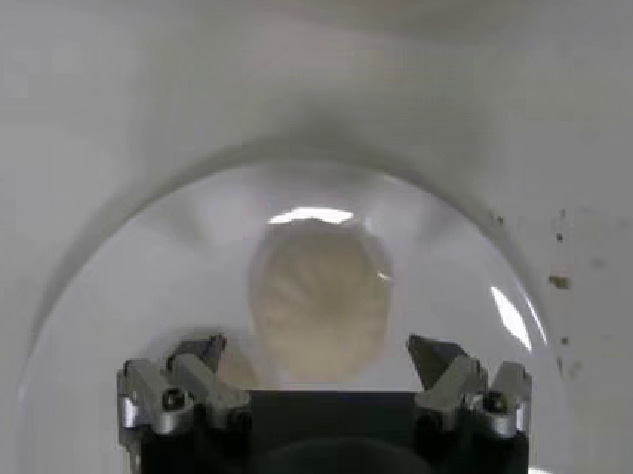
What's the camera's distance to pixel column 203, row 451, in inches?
5.4 inches
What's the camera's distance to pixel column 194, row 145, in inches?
11.6 inches
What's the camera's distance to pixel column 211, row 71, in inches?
11.7 inches
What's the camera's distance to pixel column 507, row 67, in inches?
12.8 inches
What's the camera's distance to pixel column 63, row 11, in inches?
11.2 inches
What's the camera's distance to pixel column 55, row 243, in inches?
11.0 inches
